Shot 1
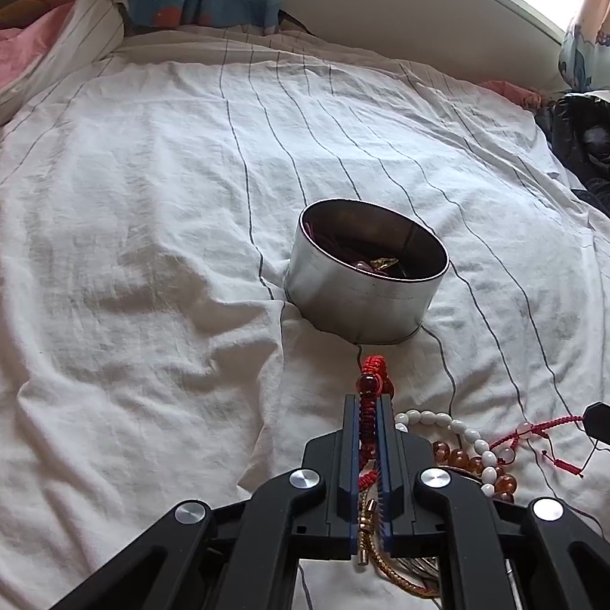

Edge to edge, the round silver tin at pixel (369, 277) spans 89 millimetres.
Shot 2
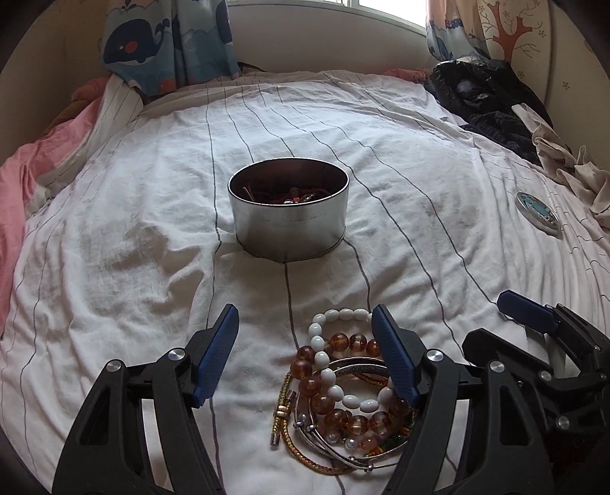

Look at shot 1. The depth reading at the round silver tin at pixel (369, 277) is 193 millimetres.
